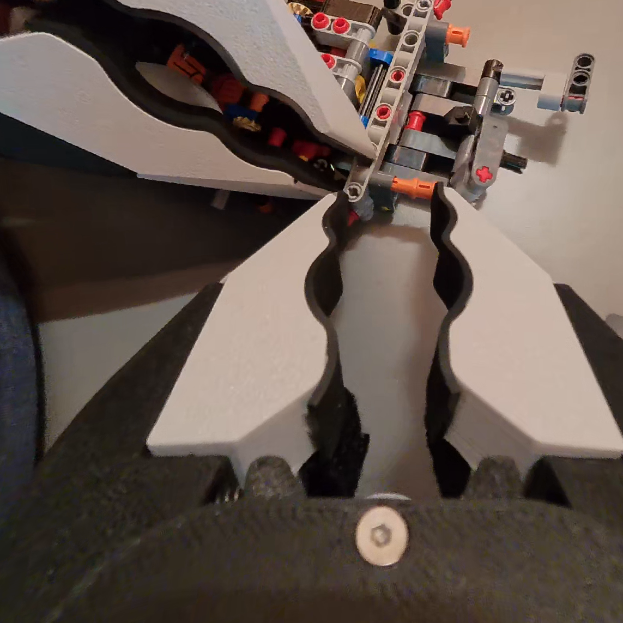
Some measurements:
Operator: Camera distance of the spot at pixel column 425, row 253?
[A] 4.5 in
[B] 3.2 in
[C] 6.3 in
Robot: C
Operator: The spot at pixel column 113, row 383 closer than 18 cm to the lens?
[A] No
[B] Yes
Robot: B
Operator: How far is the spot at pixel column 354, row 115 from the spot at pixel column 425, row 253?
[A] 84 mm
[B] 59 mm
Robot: B
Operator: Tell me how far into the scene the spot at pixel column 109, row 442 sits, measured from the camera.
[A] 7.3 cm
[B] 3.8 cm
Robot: A
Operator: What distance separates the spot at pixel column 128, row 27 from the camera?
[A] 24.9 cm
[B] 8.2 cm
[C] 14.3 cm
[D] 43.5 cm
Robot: C
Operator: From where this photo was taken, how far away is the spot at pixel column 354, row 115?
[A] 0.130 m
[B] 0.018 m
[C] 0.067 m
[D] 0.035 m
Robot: A
